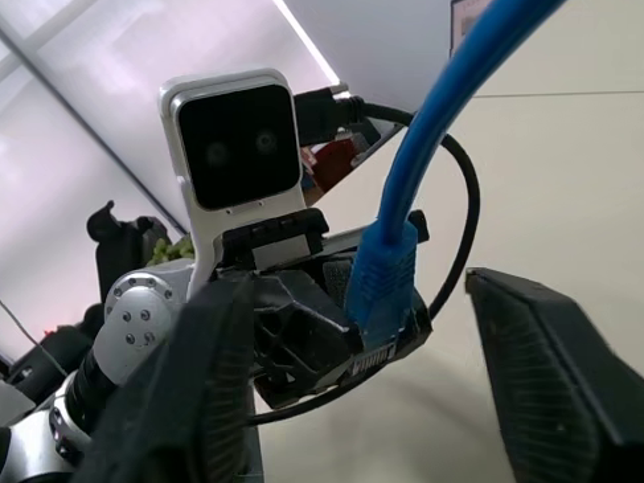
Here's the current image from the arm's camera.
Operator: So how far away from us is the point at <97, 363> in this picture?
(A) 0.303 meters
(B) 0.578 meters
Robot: A
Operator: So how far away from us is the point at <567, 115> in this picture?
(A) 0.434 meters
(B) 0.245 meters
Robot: A
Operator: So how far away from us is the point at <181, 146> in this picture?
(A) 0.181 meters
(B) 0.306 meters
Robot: A
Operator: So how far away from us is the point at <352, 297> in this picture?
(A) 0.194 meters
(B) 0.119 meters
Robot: B
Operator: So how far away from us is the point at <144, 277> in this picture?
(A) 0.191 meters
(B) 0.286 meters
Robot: B
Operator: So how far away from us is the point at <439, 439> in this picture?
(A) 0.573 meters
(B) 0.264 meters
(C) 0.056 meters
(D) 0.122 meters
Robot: B
